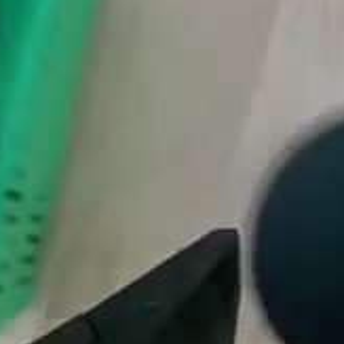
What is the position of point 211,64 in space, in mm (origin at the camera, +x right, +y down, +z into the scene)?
(14, -37, 236)

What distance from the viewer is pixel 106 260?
241 mm

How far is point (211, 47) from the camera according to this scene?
0.24 meters

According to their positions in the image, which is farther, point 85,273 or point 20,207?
point 85,273

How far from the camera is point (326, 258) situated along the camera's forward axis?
0.10m

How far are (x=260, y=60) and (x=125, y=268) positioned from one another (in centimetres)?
8.3

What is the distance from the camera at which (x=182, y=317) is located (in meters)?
0.08

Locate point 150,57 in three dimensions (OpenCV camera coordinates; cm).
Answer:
(-0.7, -3.9, 24.2)

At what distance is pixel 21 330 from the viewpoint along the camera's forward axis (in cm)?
24.8

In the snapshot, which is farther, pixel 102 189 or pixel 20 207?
pixel 102 189

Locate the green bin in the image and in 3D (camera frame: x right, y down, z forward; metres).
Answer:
(34,20), at (-0.035, -0.041, 0.191)

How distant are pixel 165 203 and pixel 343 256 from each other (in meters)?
0.14

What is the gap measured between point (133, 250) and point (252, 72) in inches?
2.81

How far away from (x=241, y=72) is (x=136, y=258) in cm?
7.1

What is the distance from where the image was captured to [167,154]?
23.8 cm

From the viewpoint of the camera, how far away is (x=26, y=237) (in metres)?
0.22

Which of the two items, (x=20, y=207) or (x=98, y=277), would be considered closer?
(x=20, y=207)

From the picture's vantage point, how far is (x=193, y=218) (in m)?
0.23
